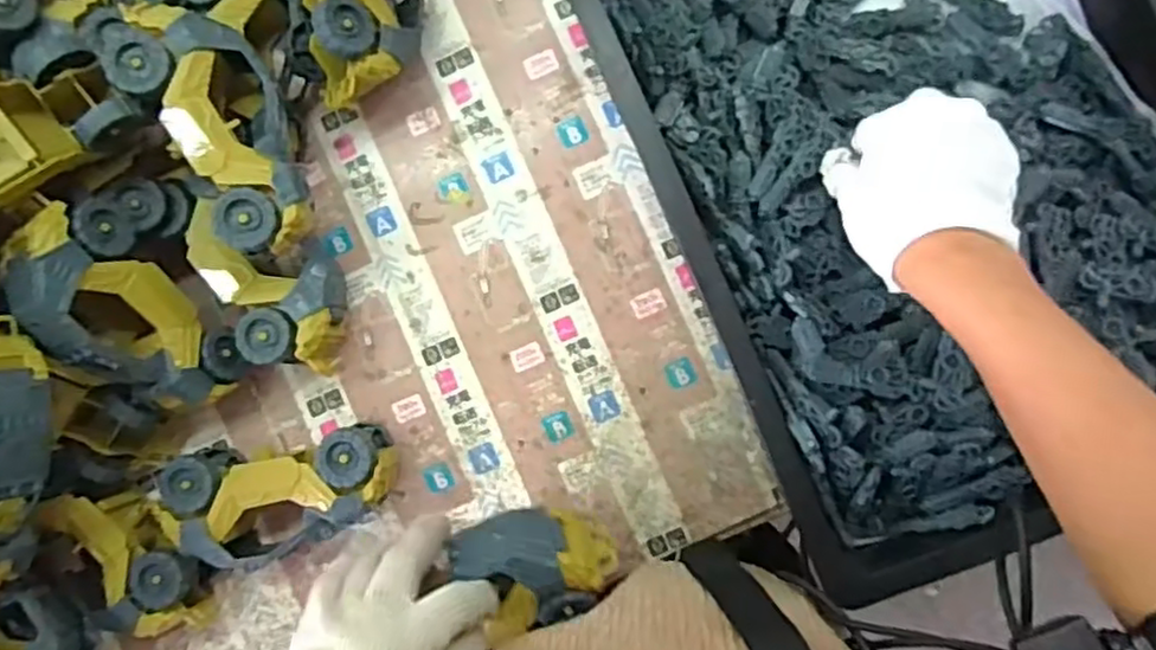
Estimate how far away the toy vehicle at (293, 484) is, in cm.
55.1
